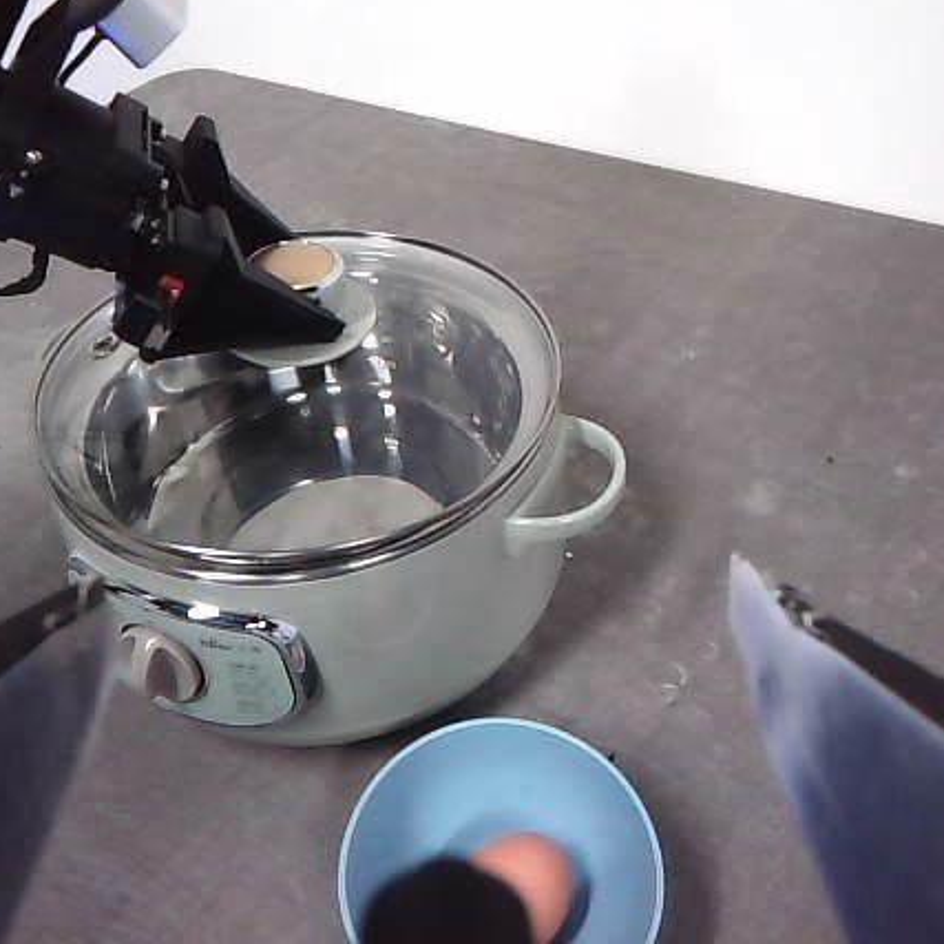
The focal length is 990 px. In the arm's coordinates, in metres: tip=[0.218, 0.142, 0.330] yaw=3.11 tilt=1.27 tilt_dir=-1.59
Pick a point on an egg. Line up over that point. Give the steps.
Egg: at (522, 869)
Spot straight below the gripper: below the image
Gap right in the image ≈ 0.029 m
Gap up in the image ≈ 0.102 m
Image right, in the arm's axes = (cos(yaw), sin(yaw)) = (cos(3.11), sin(3.11)) = (-1.000, 0.032)
Image up, in the arm's axes = (-sin(yaw), cos(yaw)) = (-0.032, -1.000)
Move = gap right * image right + gap up * image up = 0.029 * (-1.000, 0.032) + 0.102 * (-0.032, -1.000) = (-0.032, -0.101) m
Target = tip + move = (0.218, 0.142) + (-0.032, -0.101) = (0.186, 0.041) m
Length of the move = sqrt((-0.032)^2 + (-0.101)^2) = 0.106 m
Lined up already (within 0.02 m)? 0.106 >= 0.02, so no
